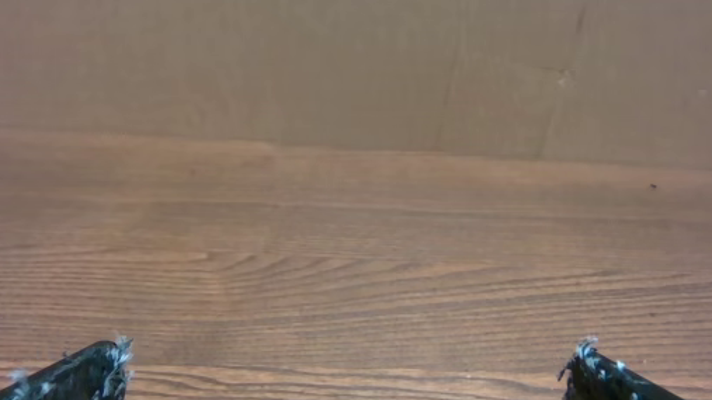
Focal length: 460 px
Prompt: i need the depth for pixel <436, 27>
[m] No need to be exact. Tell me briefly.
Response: Its depth is about 0.55 m.

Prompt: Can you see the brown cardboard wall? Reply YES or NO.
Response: YES

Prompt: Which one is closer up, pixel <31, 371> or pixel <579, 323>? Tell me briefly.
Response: Pretty sure it's pixel <31, 371>.

